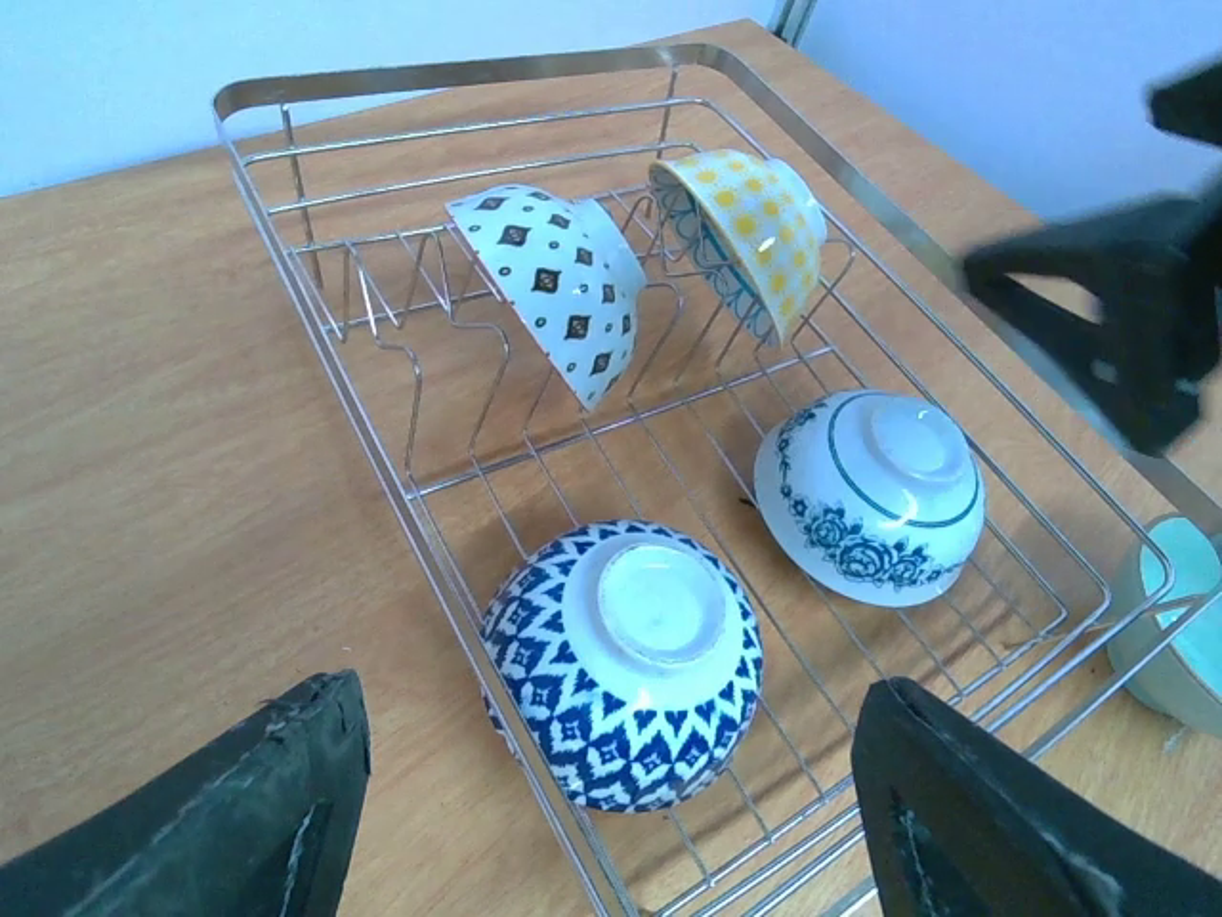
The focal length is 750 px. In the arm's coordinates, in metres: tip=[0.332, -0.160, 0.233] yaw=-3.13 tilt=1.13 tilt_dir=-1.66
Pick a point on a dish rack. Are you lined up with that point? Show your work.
Dish rack: at (485, 453)
Spot straight below the gripper: below the image
Gap right in the image ~ -0.022 m
Gap up in the image ~ 0.205 m
Image right, in the arm's axes = (cos(yaw), sin(yaw)) = (cos(-3.13), sin(-3.13)) = (-1.000, -0.012)
Image up, in the arm's axes = (-sin(yaw), cos(yaw)) = (0.012, -1.000)
Move = gap right * image right + gap up * image up = -0.022 * (-1.000, -0.012) + 0.205 * (0.012, -1.000) = (0.024, -0.205) m
New position = tip + move = (0.332, -0.160) + (0.024, -0.205) = (0.356, -0.365) m
Distance to move = sqrt(0.024**2 + (-0.205)**2) = 0.206 m
Lined up (within 0.02 m)? 0.206 >= 0.02, so no
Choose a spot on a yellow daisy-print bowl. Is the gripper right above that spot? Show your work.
Yellow daisy-print bowl: at (745, 214)
Spot straight below the gripper: below the image
Gap right in the image ~ 0.082 m
Gap up in the image ~ 0.276 m
Image right, in the arm's axes = (cos(yaw), sin(yaw)) = (cos(-3.13), sin(-3.13)) = (-1.000, -0.012)
Image up, in the arm's axes = (-sin(yaw), cos(yaw)) = (0.012, -1.000)
Move = gap right * image right + gap up * image up = 0.082 * (-1.000, -0.012) + 0.276 * (0.012, -1.000) = (-0.079, -0.277) m
New position = tip + move = (0.332, -0.160) + (-0.079, -0.277) = (0.253, -0.437) m
Distance to move = sqrt((-0.079)**2 + (-0.277)**2) = 0.288 m
Lined up (within 0.02 m)? 0.288 >= 0.02, so no
